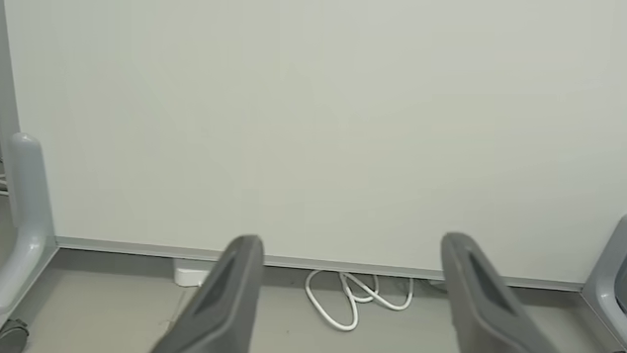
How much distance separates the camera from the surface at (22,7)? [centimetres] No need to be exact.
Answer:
roughly 62 centimetres
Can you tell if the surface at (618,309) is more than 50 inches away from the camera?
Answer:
no
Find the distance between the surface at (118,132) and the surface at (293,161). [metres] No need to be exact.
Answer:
roughly 0.24 metres
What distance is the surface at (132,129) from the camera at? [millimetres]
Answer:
roughly 695 millimetres
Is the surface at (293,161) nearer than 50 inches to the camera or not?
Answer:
yes
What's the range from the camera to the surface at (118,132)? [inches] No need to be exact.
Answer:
roughly 27 inches
